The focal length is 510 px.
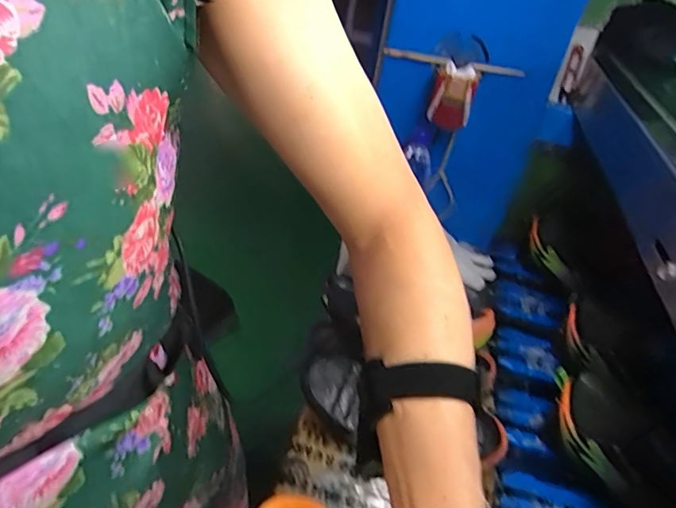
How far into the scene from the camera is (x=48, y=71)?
0.152m

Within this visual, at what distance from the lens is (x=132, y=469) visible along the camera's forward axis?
312 millimetres

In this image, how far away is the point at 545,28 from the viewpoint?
809 millimetres

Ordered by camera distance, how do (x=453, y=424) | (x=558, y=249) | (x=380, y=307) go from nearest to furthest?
(x=453, y=424), (x=380, y=307), (x=558, y=249)

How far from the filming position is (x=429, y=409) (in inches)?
10.91

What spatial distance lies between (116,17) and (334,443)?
1.754ft

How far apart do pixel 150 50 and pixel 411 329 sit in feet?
0.650

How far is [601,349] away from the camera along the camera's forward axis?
733 mm

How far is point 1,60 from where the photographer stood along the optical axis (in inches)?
5.47

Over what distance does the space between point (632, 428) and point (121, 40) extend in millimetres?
649

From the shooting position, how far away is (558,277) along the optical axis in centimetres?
94.7

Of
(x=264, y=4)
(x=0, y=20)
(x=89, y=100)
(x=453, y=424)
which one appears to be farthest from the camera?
(x=453, y=424)

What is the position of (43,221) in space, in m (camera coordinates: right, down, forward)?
(-0.096, -0.011, 0.164)

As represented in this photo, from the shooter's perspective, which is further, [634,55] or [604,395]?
[634,55]

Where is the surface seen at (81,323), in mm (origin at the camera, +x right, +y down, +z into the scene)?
(-100, 27, 198)

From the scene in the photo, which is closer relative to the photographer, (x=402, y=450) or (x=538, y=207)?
(x=402, y=450)

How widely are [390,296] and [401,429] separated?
3.08 inches

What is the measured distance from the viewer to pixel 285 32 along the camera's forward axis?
0.238 m

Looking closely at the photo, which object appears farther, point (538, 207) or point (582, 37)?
point (538, 207)

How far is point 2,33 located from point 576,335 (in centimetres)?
79.8

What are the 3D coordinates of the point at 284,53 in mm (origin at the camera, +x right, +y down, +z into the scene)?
(-25, -96, 243)

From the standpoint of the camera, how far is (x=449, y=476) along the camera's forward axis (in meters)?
0.257

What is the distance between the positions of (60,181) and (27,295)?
4.1 centimetres
